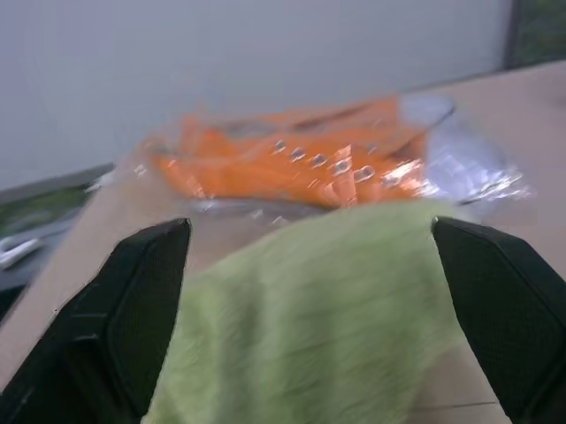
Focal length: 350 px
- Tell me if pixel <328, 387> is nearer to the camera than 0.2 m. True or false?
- true
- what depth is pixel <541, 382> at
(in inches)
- about 2.4 in
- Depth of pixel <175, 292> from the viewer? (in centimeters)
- about 8.6 cm
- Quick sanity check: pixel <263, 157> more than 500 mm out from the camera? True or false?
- false
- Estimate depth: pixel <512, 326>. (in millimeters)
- about 67 mm
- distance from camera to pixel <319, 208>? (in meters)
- about 0.185 m
